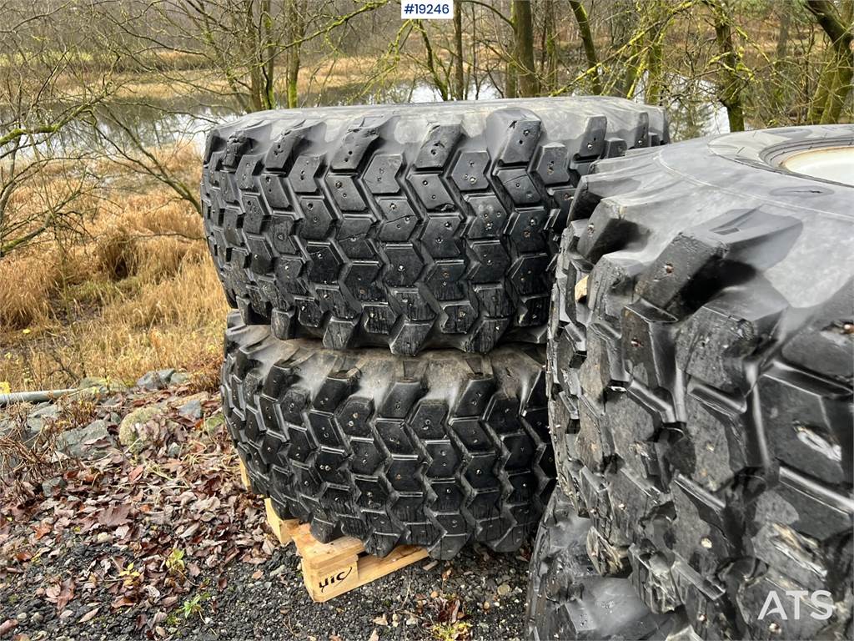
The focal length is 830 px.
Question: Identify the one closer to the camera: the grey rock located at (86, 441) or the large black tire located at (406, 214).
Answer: The large black tire.

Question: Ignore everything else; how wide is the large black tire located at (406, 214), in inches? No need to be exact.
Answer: Around 25 in.

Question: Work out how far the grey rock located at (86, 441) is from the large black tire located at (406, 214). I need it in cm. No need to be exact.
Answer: Around 225 cm.

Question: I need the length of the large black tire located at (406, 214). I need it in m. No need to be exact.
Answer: Around 1.22 m.

